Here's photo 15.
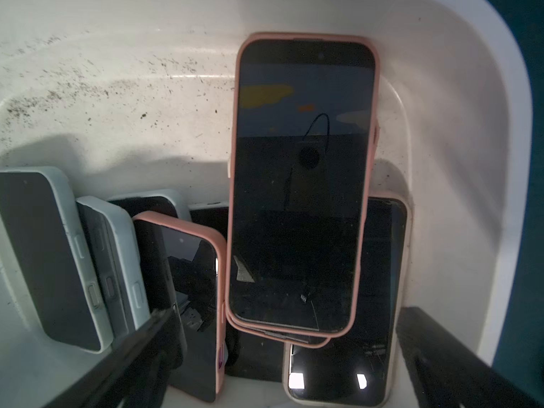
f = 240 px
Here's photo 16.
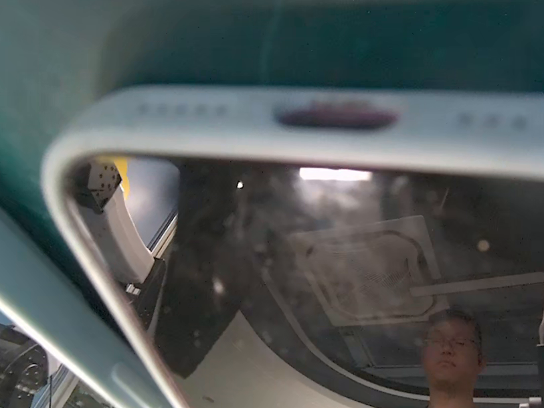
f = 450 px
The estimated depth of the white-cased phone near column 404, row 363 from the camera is 6.9 centimetres.
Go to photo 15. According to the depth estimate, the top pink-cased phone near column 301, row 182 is 13.7 centimetres from the camera.
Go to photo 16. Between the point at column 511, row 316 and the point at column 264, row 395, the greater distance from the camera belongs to the point at column 264, row 395.
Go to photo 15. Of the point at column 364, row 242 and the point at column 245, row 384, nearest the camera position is the point at column 364, row 242.
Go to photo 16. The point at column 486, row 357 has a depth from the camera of 6.3 centimetres.
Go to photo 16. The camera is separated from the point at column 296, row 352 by 7.5 centimetres.
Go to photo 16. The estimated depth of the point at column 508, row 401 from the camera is 6.7 centimetres.
